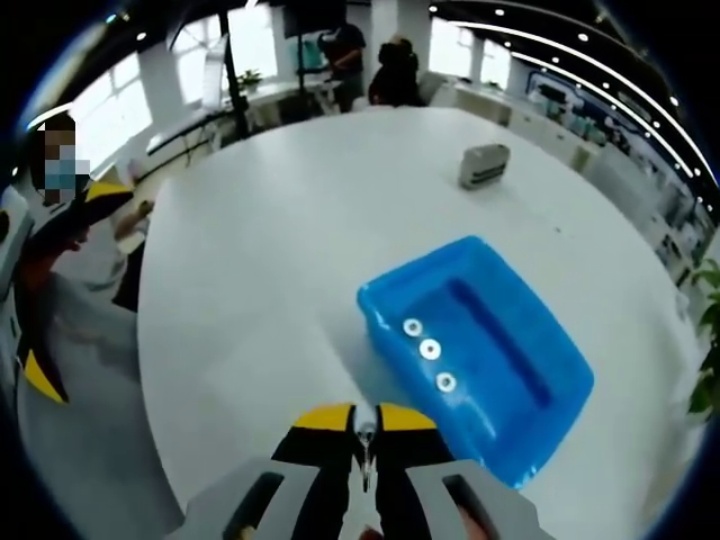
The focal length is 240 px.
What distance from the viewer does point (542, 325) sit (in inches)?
5.80

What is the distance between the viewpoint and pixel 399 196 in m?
0.31

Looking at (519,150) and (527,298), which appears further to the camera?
(519,150)

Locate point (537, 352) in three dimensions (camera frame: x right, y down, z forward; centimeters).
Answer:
(14.7, 5.4, 15.6)

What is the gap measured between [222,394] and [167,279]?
18.1 cm

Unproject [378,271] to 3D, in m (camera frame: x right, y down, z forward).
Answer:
(0.016, -0.017, 0.234)

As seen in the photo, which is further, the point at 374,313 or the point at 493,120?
the point at 493,120

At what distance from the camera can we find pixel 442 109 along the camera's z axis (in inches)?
28.79

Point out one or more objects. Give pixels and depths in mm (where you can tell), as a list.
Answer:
- blue container (534,376): 160 mm
- tweezers (363,449)
- white office table (249,259): 246 mm

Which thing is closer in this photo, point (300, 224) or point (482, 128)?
point (300, 224)

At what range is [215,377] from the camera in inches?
6.65

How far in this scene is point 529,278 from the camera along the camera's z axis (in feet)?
0.75

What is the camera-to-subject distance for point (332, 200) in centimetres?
30.6

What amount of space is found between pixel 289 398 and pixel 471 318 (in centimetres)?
16.9

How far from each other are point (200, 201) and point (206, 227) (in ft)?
0.32

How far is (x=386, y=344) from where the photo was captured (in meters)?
0.15

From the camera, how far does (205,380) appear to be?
0.17 m

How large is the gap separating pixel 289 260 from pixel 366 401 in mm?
160
